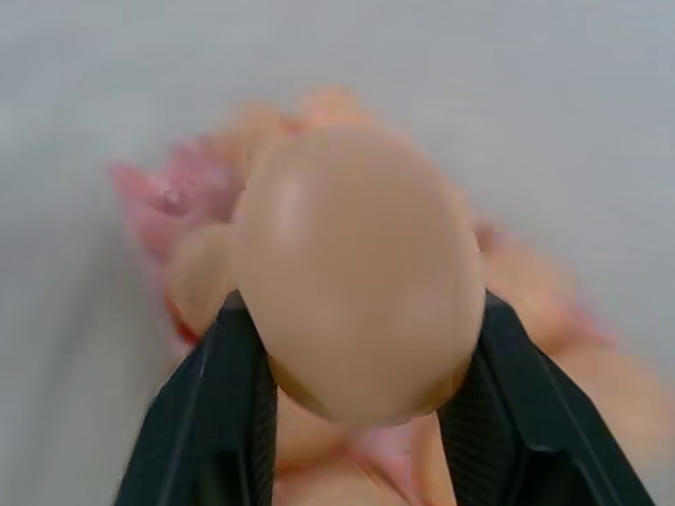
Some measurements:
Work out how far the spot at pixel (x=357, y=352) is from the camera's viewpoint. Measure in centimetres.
6.8 cm
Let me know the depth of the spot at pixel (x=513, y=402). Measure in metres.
0.063 m
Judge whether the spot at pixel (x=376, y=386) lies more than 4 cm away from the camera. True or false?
true
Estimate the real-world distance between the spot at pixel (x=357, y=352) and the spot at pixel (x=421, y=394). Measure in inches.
0.4 in
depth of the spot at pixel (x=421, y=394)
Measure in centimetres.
6.9 cm
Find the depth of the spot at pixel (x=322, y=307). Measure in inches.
2.7 in
